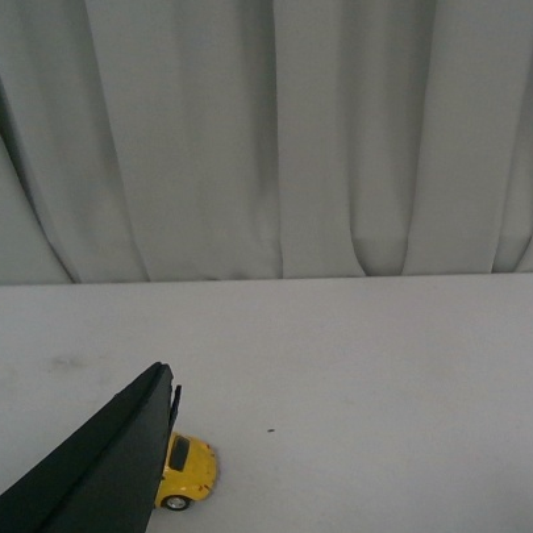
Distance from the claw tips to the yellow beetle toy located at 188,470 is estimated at 27.0 cm.
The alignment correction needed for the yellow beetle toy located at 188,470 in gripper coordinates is 9.1 cm left and 21.4 cm down.
